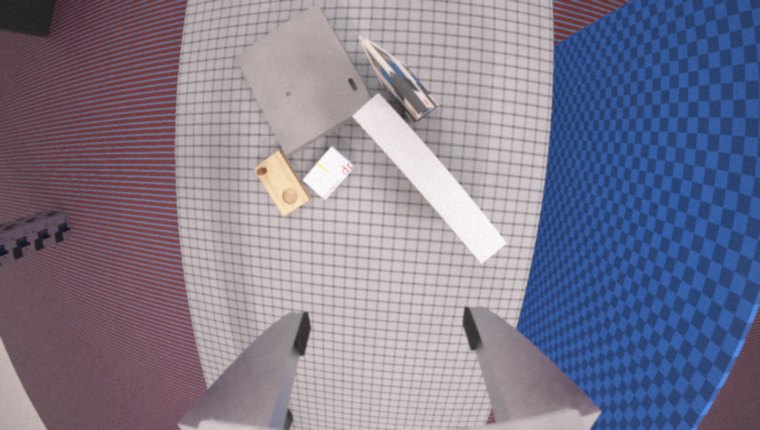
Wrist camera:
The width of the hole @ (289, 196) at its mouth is 0.8 inches.
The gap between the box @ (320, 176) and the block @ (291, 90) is 0.6 inches.
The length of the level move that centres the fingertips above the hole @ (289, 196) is 5.3 inches.
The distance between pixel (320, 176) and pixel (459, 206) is 7.4 inches.
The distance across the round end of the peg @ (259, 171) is 0.3 inches.
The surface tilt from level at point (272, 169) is 1 deg.
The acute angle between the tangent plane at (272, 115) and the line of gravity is 90 deg.
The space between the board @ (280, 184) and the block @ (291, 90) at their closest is 0.5 inches.
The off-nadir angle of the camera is 14 deg.
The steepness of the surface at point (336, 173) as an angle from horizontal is 0 deg.
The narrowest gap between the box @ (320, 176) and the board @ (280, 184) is 0.3 inches.
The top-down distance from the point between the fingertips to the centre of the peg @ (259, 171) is 6.8 inches.
